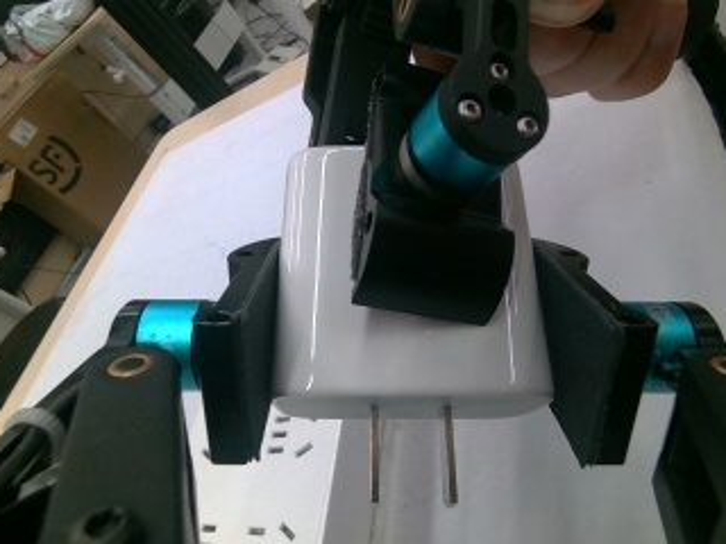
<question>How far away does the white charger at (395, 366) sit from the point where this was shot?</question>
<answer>0.09 m.</answer>
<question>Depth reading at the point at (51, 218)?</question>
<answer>3.01 m.</answer>
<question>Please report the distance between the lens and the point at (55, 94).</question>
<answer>2.95 m.</answer>
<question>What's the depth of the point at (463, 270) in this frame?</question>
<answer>0.08 m.</answer>
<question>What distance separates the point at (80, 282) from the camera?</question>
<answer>0.57 m.</answer>
